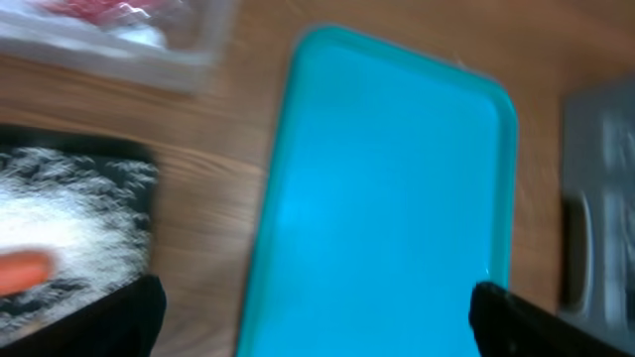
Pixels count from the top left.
the carrot offset left or right of the gripper (metres): left by 0.230
the carrot approach depth from the fingertips (metres): 0.123
